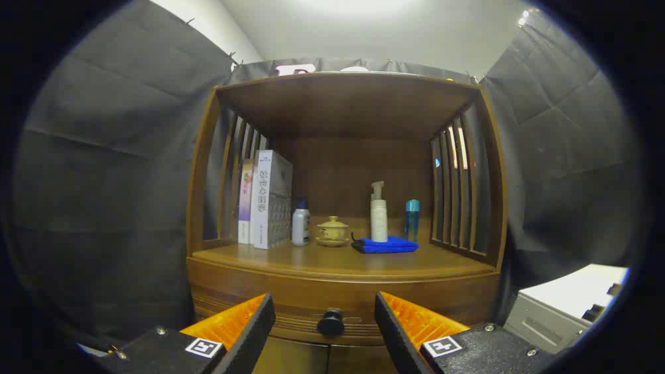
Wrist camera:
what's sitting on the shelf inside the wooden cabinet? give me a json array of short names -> ["tall book or box with purple on it", "tall white and grey book or box", "white and blue bottle", "yellowish lidded bowl", "white pump bottle", "blue cloth", "teal bottle"]
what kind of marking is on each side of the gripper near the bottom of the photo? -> a black and white square marker
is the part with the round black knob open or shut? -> the drawer with the black knob is shut.
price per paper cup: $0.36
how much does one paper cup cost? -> $0.36
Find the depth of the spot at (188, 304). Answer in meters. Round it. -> 0.70 meters
